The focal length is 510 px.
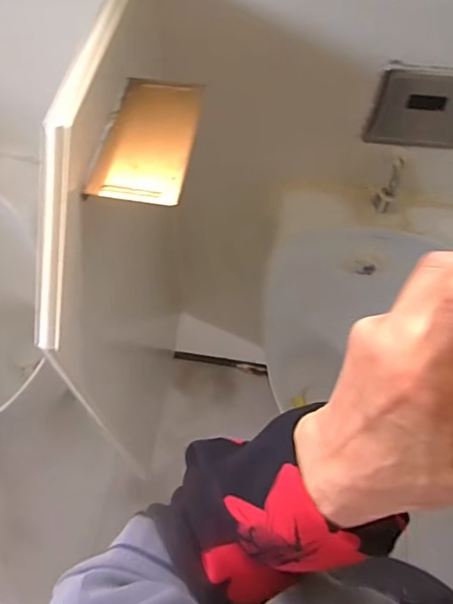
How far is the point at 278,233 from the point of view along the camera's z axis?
956mm

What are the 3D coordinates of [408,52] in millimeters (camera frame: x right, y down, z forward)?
(262, -361, 721)

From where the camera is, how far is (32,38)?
83.6 cm

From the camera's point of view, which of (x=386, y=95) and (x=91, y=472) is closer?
(x=386, y=95)

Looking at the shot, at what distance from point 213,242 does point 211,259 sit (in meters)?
0.037

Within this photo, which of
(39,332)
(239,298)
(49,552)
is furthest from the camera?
(49,552)

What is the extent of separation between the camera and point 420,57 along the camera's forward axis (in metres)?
0.715

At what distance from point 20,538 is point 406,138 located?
4.499 feet

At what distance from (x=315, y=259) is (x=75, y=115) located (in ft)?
1.984

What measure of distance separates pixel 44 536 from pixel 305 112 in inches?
49.69

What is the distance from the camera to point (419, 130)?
0.714m

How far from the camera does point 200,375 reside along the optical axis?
157.0 cm

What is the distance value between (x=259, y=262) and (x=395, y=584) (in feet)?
1.944

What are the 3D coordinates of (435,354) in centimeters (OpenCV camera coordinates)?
(8.1, 1.9, 21.0)

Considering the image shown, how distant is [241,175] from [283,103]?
15.3 cm

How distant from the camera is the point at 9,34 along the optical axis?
81.6 centimetres

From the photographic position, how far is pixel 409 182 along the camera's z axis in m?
0.779

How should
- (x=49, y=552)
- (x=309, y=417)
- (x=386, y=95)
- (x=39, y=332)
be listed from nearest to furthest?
1. (x=309, y=417)
2. (x=39, y=332)
3. (x=386, y=95)
4. (x=49, y=552)

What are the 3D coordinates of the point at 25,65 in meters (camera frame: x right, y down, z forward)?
(-0.365, -0.431, 0.853)

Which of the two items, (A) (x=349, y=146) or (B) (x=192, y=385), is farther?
(B) (x=192, y=385)

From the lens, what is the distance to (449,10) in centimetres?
65.6

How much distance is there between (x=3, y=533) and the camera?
4.616ft
